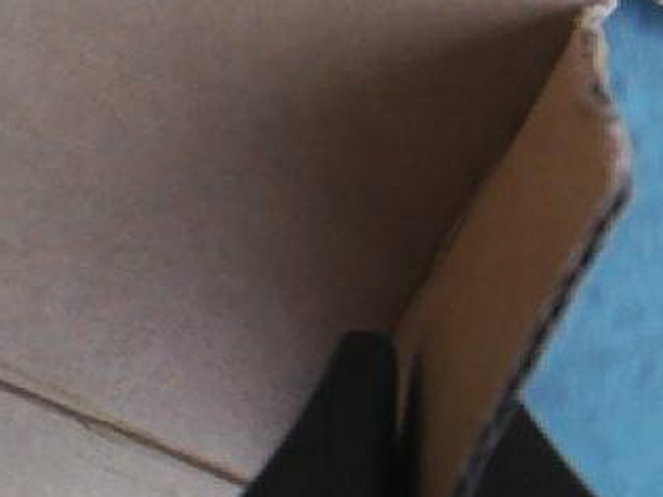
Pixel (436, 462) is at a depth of 9.5 cm.
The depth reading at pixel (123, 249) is 15.7 cm.
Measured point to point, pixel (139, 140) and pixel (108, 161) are 0.5 cm apart.
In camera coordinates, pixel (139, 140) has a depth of 15.1 cm.
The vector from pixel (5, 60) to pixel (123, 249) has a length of 3.2 cm.
